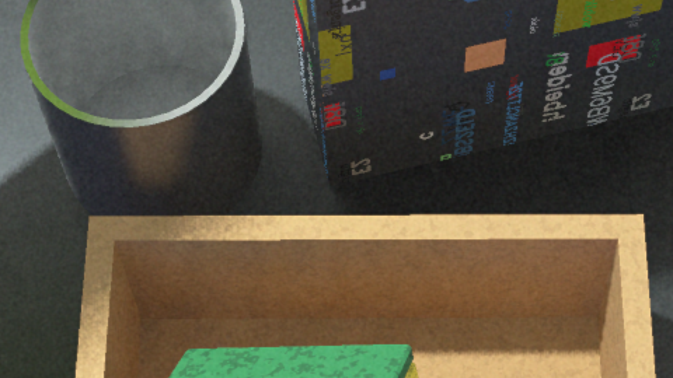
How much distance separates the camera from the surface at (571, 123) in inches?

Approximately 28.1 in.

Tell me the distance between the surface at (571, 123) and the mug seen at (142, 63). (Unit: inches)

Roughly 7.2 in.

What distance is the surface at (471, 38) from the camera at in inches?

Its depth is about 25.0 in.

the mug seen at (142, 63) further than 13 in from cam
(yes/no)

Yes.

